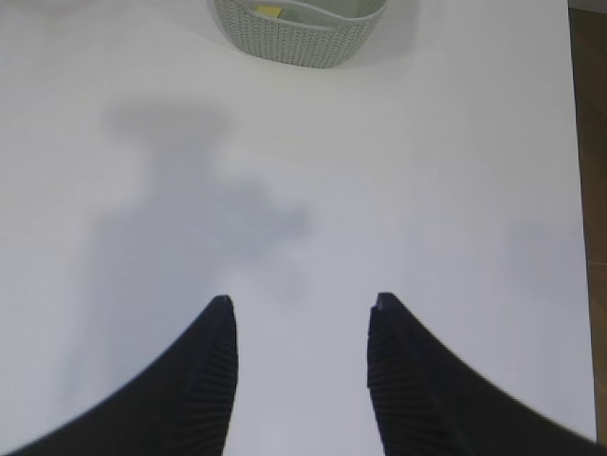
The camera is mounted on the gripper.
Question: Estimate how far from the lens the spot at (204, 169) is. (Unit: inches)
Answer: 16.1 in

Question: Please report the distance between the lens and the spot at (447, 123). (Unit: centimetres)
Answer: 45.1 cm

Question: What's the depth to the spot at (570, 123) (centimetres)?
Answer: 46.7 cm

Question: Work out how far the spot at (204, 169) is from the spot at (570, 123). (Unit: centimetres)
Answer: 36.0 cm

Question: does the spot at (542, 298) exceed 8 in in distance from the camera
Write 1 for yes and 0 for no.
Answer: 1

